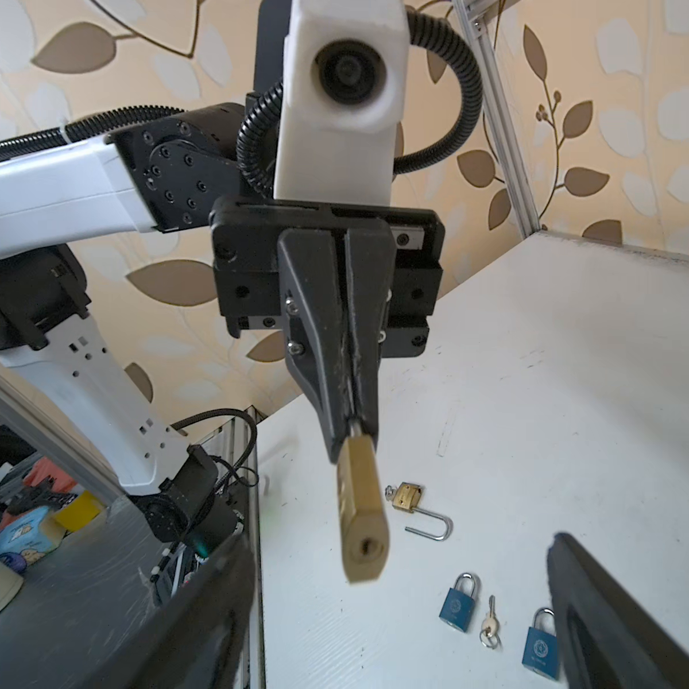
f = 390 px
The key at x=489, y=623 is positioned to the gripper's right.
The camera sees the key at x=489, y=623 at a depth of 12.7 inches.
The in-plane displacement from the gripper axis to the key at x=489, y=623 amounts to 3.0 inches to the right and 10.3 inches down.
